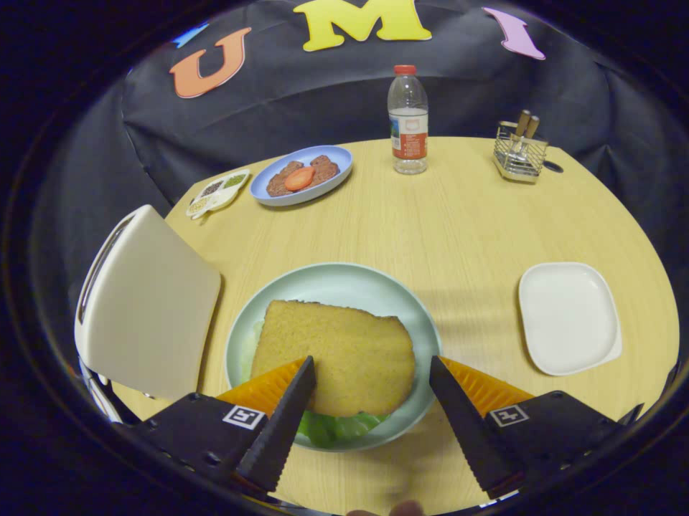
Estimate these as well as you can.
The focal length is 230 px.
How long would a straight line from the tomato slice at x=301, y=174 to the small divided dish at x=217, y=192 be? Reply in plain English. Measured point to point, the tomato slice at x=301, y=174 and the small divided dish at x=217, y=192 are 232 millimeters apart.
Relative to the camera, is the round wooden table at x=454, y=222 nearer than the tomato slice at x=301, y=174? yes
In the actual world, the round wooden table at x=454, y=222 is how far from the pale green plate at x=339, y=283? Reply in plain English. The distance of the round wooden table at x=454, y=222 from the pale green plate at x=339, y=283 is about 175 millimeters.
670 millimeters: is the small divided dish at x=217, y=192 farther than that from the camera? no
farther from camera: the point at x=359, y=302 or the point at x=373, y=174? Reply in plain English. Between the point at x=359, y=302 and the point at x=373, y=174, the one lying at greater depth is the point at x=373, y=174.
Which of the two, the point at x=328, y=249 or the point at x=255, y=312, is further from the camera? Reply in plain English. Of the pair the point at x=328, y=249 and the point at x=255, y=312, the one farther out is the point at x=328, y=249.
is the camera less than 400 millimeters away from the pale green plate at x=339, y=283 yes
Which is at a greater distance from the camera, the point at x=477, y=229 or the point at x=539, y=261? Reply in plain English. From the camera's viewpoint, the farther of the point at x=477, y=229 and the point at x=539, y=261 is the point at x=477, y=229.
